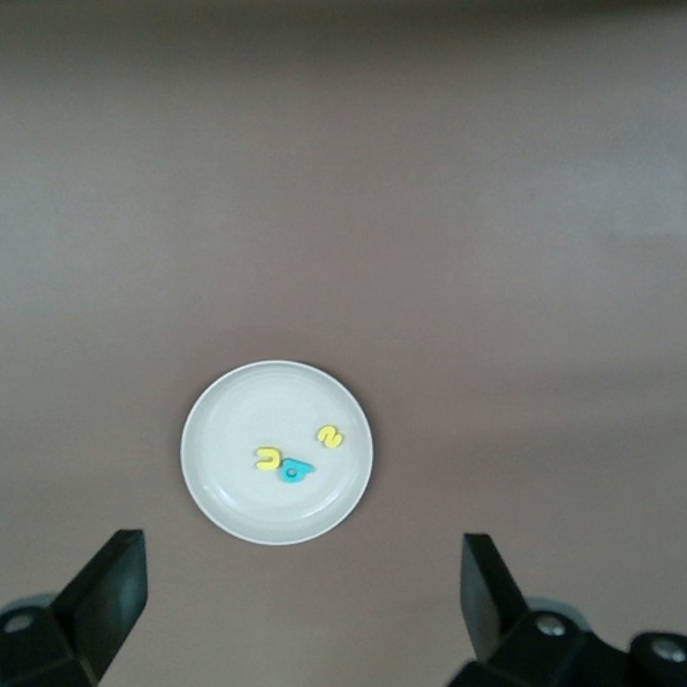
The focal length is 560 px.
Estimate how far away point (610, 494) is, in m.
0.62
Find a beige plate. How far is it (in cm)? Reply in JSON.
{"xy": [258, 402], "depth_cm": 58.8}
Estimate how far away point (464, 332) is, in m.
0.59
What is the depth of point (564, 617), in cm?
10.7
